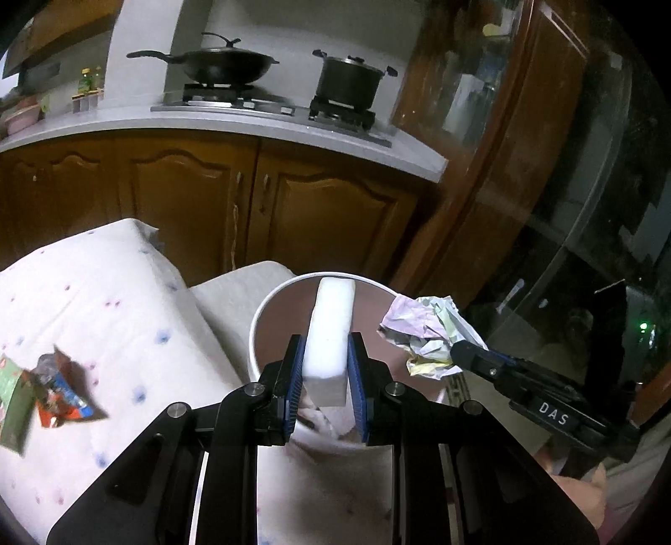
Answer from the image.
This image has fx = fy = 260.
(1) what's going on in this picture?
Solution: A black gripper holds a white block in front of a round bin in a kitchen, while a second gripper at the right holds a crumpled wrapper.
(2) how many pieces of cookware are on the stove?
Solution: Two
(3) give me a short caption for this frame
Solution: Gripper holding a white block in a kitchen
(4) Is the spot at (265, 284) less than 80 cm away from where the picture was taken?
Solution: yep
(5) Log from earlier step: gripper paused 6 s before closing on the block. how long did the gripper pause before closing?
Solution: It paused for 6 s.
(6) How much distance separates the camera from the spot at (438, 192)? Tell me briefly.
Solution: The camera is 65.9 cm from the spot at (438, 192).
(7) How far does the camera sit from the pale countertop at (260, 125)? Tell me briefly.
Solution: About 51.0 cm from the camera.
